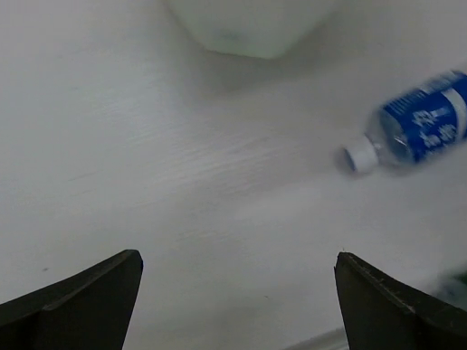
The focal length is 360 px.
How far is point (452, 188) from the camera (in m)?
0.35
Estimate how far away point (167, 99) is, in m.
0.32
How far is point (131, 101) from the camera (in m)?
0.31
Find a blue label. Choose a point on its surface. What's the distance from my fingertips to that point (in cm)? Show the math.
Where the fingertips would meet: at (236, 259), depth ≈ 14.9 cm
Blue label: at (448, 109), depth ≈ 29.6 cm
Ahead = object depth - fingertip depth = 29.6 - 14.9 = 14.7 cm
Right of the fingertips ≈ 17.3 cm
Down from the fingertips ≈ -10.9 cm
Total distance = √(ahead² + right² + down²) = √(14.7² + 17.3² + (-10.9)²) = 25.2 cm
